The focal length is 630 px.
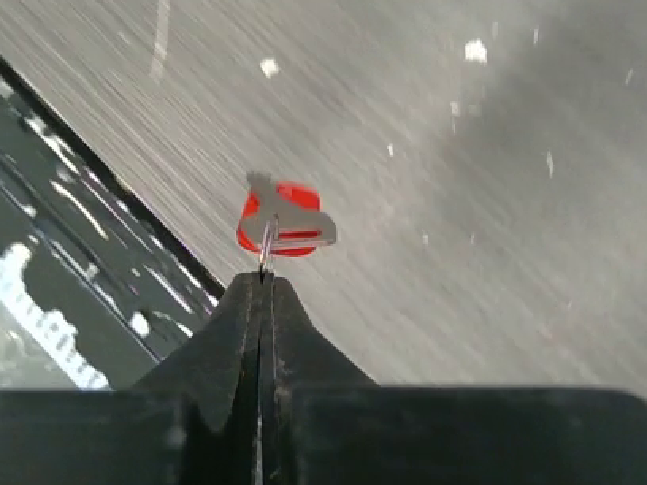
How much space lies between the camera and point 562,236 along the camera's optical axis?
311mm

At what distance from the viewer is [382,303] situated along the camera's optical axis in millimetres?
344

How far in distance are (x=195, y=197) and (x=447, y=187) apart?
0.471 ft

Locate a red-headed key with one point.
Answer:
(290, 217)

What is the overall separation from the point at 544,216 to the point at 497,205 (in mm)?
23

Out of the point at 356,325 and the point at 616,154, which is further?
the point at 356,325

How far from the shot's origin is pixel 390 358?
35.1 centimetres

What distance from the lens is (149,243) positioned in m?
0.38

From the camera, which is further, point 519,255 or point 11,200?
point 11,200

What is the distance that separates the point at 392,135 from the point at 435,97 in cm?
2.8

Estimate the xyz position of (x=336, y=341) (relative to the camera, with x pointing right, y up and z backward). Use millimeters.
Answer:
(7, -56, -357)

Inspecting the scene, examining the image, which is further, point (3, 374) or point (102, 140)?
point (3, 374)

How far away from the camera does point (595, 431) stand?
3.5cm

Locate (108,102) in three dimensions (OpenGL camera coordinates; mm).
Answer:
(-130, 85, -363)

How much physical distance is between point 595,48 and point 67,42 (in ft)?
0.95

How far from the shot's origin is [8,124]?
15.21 inches

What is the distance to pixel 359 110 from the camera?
0.32m

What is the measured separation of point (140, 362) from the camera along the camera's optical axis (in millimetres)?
397
